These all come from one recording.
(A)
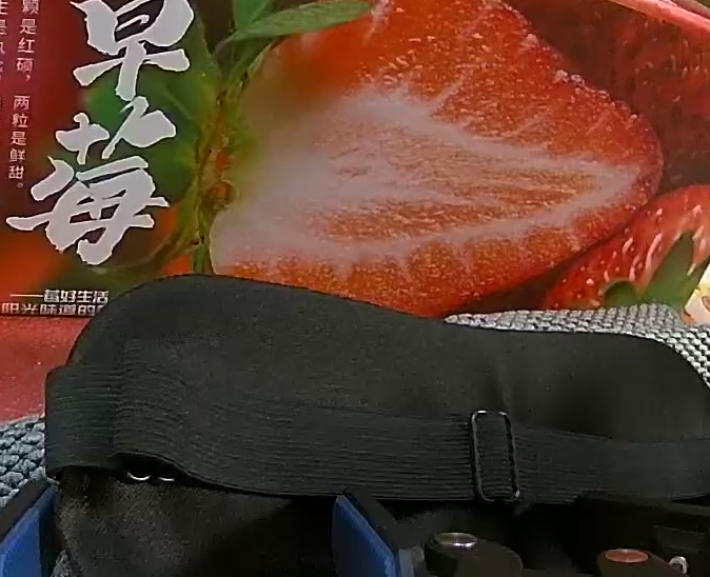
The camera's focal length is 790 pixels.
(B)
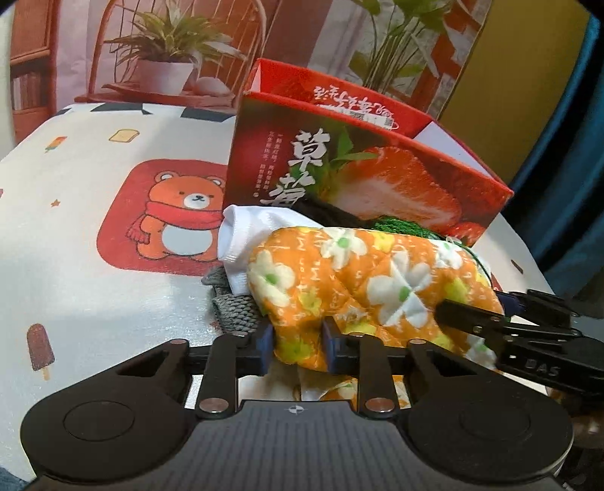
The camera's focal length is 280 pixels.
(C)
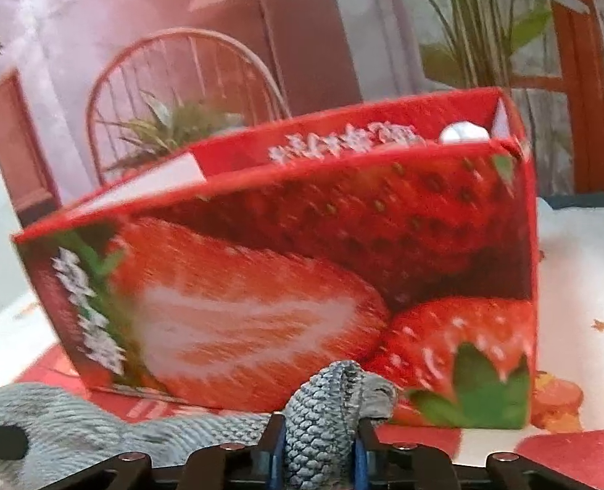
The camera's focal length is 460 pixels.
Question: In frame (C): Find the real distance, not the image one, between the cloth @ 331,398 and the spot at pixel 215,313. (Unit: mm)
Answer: Just about 110 mm.

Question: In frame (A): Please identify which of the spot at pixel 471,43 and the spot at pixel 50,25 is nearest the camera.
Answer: Looks like the spot at pixel 50,25.

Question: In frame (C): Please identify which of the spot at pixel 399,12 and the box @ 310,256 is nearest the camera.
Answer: The box @ 310,256, it seems.

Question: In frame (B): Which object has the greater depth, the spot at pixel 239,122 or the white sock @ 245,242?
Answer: The spot at pixel 239,122.

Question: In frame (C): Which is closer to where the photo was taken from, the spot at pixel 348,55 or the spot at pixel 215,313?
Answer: Should be the spot at pixel 215,313.

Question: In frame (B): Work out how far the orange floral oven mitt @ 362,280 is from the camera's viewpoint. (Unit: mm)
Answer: It's about 154 mm away.

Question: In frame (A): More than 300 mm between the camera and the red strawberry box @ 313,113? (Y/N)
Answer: N

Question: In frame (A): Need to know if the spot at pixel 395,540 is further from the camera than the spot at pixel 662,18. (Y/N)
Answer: N

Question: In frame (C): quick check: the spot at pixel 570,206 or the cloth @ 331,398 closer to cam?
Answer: It looks like the cloth @ 331,398 is nearer.

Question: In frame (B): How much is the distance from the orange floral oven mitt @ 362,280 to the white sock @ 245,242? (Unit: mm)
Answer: About 70 mm apart.

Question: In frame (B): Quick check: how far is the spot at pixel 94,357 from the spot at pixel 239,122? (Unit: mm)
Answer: It's about 192 mm.

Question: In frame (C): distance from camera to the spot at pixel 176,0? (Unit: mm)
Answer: 659 mm.

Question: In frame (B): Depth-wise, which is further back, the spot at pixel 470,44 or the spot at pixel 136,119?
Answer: The spot at pixel 470,44 is the more distant one.

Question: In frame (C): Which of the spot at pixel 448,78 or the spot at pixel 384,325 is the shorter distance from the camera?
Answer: Pretty sure it's the spot at pixel 384,325.

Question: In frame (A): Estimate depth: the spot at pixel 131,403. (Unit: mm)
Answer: About 134 mm from the camera.

